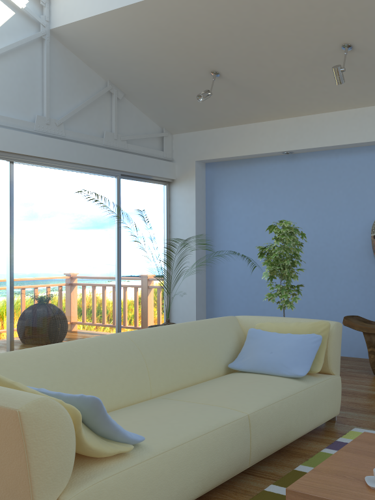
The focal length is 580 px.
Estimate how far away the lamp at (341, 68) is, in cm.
496.1
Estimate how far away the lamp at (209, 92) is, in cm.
566.5
